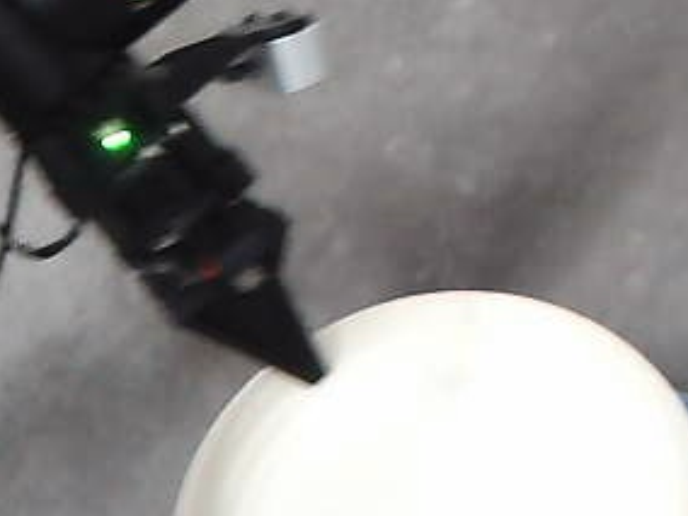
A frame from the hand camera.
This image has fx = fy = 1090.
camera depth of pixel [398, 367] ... 43.9 cm
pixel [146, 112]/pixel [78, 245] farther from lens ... pixel [78, 245]
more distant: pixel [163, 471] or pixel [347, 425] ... pixel [163, 471]
